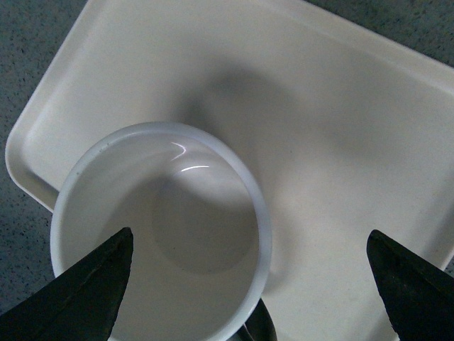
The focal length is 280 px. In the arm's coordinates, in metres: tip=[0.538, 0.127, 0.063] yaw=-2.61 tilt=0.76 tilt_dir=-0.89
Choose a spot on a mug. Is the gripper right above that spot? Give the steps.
Mug: pixel (161, 179)
Spot straight below the gripper: (250, 237)
Offset right in the image ≈ -0.066 m
Offset up in the image ≈ 0.039 m
Image right, in the arm's axes = (cos(yaw), sin(yaw)) = (cos(-2.61), sin(-2.61)) = (-0.862, -0.507)
Image up, in the arm's axes = (-sin(yaw), cos(yaw)) = (0.507, -0.862)
Move = offset right · image right + offset up · image up = -0.066 · (-0.862, -0.507) + 0.039 · (0.507, -0.862) = (0.077, 0.000) m
New position = tip + move = (0.538, 0.127) + (0.077, 0.000) = (0.615, 0.127) m
Length of the move = √(0.077² + 0.000²) = 0.077 m
Lined up (within 0.02 m)? 0.077 ≥ 0.02, so no
